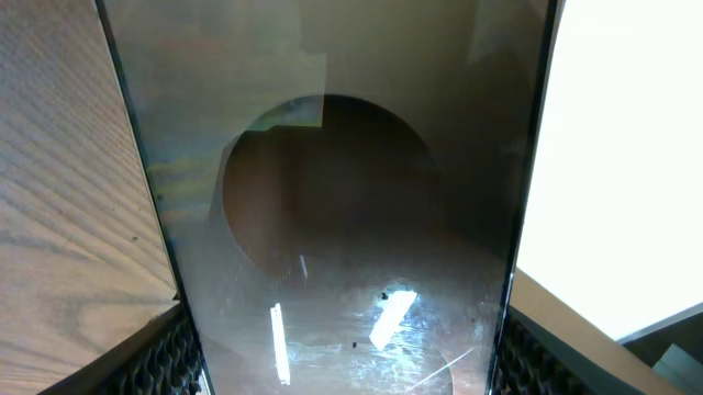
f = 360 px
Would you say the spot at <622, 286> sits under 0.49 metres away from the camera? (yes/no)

no

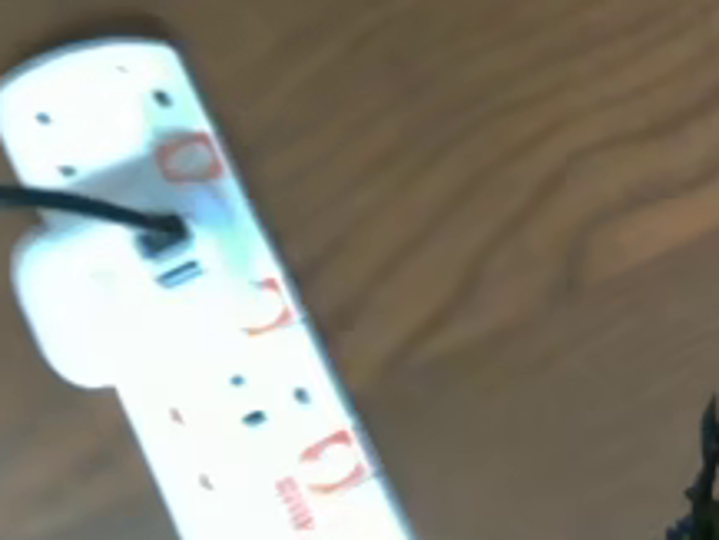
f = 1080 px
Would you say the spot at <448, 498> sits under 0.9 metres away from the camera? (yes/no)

yes

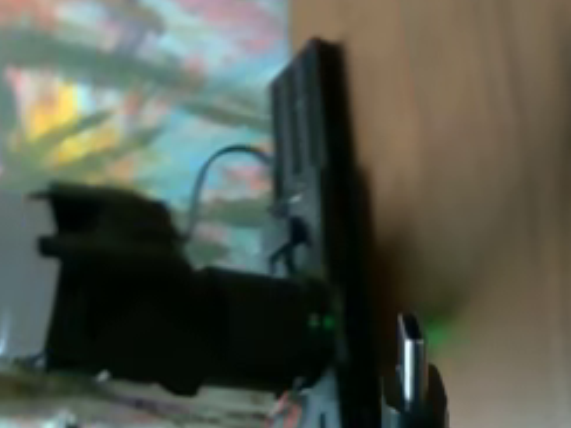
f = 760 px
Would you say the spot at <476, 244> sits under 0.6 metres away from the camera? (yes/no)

yes

